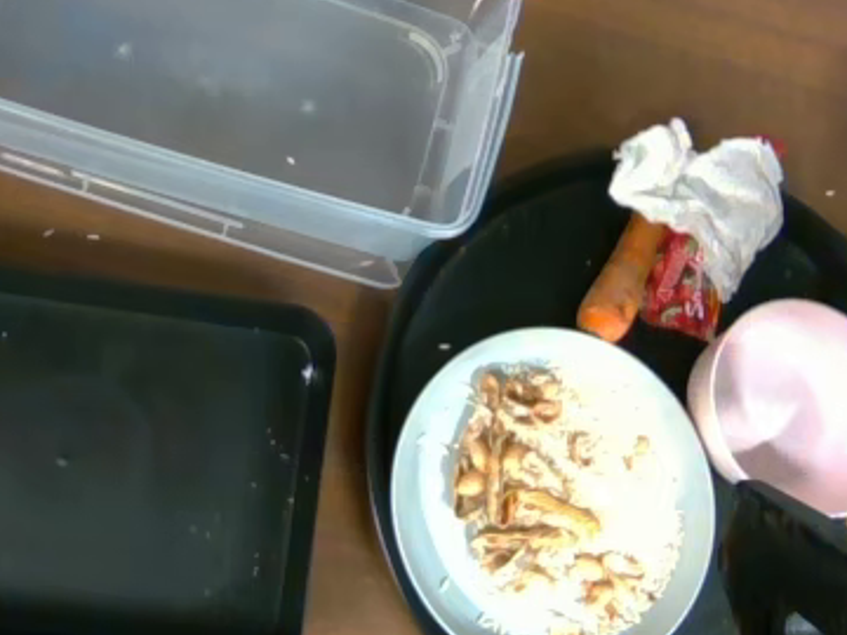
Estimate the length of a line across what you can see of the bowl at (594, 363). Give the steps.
Real size ≈ 18.9 cm
Opposite edges: (391, 503), (714, 503)
Size in pixels = 714 - 391 = 323 px
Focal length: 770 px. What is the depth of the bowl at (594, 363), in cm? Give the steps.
Distance = focal length * real size / size in pixels = 770 * 18.9 / 323 = 45.1 cm
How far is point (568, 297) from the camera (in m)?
0.475
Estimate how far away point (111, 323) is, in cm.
42.8
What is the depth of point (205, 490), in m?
0.413
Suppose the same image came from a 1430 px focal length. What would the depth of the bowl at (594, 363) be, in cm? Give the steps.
Distance = focal length * real size / size in pixels = 1430 * 18.9 / 323 = 83.7 cm
